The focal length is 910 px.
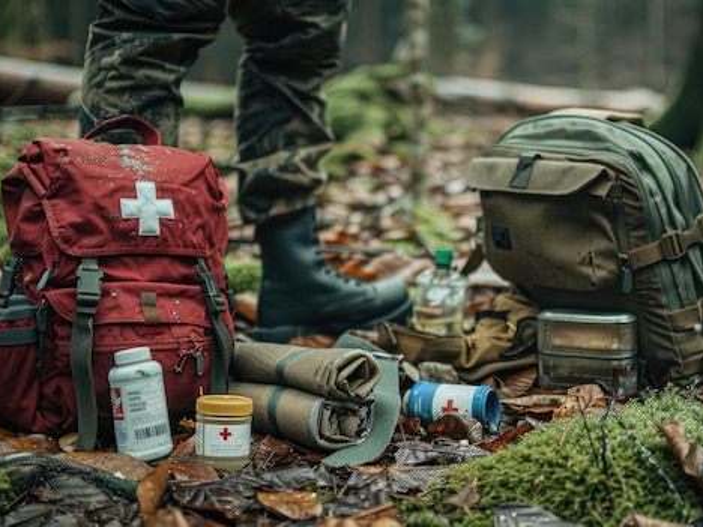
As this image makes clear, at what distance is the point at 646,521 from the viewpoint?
1.83m

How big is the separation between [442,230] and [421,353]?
235cm

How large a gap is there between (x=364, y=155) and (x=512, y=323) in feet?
14.1

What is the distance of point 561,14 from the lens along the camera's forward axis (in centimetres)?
2252

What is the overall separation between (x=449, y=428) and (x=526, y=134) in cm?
124

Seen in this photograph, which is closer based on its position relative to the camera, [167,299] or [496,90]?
[167,299]

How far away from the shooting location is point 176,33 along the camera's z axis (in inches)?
114

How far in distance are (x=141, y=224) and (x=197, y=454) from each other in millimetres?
649

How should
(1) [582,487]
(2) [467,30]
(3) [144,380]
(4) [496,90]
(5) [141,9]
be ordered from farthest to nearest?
(2) [467,30]
(4) [496,90]
(5) [141,9]
(3) [144,380]
(1) [582,487]

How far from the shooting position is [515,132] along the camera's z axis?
339 cm

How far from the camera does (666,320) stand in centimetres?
295

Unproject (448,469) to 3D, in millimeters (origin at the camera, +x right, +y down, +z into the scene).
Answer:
(241, 511, 2256)

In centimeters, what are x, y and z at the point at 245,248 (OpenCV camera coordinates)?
(-59, -8, 507)

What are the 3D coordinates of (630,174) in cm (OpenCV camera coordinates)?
(89, -28, 289)

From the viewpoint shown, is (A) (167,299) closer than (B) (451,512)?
No

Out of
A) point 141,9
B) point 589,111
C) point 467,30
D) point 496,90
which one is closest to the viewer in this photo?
point 141,9

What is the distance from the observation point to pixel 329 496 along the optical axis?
2.18 m

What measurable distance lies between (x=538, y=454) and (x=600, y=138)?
135 centimetres

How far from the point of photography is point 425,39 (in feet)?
20.7

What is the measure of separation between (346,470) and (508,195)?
4.18 feet

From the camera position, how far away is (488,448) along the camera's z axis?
2.49 metres

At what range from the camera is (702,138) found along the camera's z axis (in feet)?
24.6

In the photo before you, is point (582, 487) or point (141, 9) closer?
point (582, 487)
